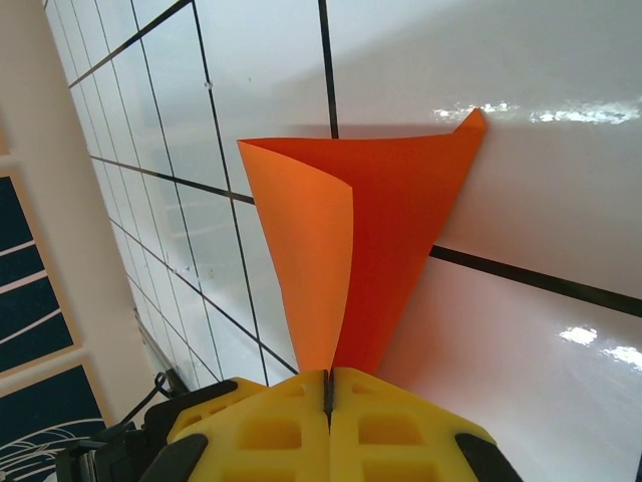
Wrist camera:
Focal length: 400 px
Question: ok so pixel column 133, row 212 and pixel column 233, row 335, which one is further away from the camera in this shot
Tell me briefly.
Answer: Pixel column 133, row 212 is further.

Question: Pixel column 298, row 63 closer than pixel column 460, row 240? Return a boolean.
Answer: False

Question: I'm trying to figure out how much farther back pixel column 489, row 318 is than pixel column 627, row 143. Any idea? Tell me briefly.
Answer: Around 3.7 cm, I think.

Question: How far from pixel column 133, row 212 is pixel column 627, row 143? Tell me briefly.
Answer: 48.8 cm

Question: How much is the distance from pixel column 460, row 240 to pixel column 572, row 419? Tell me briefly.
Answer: Around 5.3 cm, point to point.

